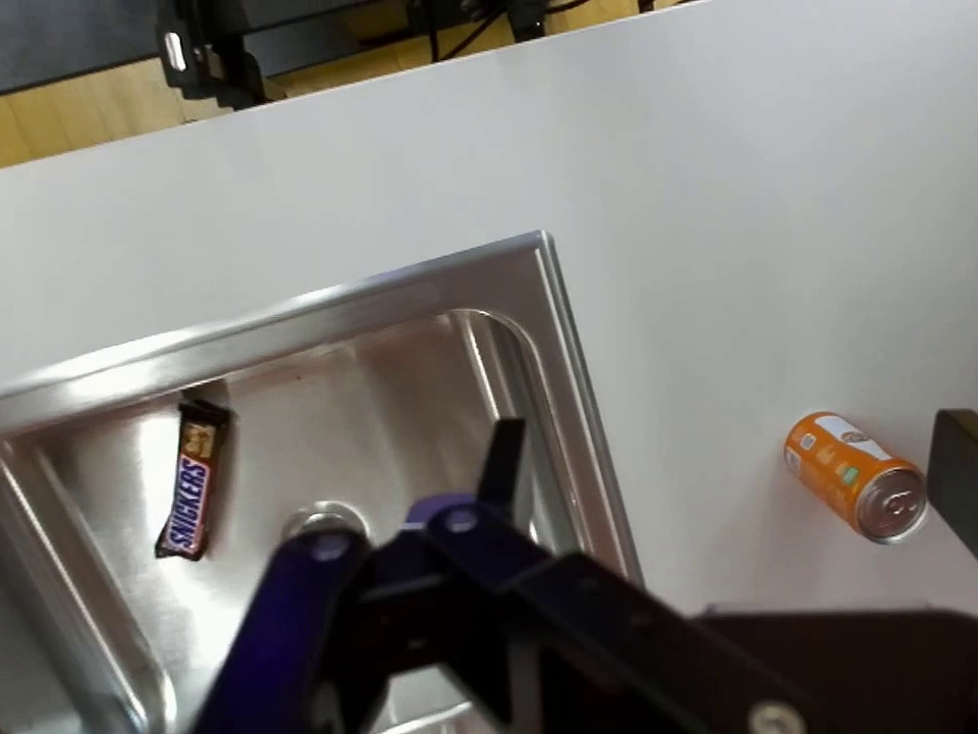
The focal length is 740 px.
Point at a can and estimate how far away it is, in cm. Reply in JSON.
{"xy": [848, 468], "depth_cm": 48.8}
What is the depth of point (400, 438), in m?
0.62
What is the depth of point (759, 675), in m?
0.07
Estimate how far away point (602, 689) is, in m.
0.08
